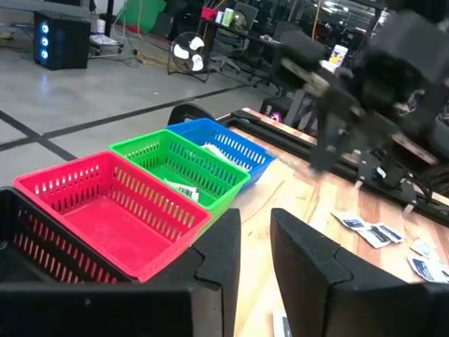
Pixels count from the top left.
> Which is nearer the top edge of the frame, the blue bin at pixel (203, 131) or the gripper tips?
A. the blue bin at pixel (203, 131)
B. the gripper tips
A
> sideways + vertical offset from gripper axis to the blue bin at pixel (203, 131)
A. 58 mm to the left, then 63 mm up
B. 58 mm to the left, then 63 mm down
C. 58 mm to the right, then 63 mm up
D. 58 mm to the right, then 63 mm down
B
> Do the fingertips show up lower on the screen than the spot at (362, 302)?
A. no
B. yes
A
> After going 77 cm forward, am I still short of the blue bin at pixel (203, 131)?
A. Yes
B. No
B
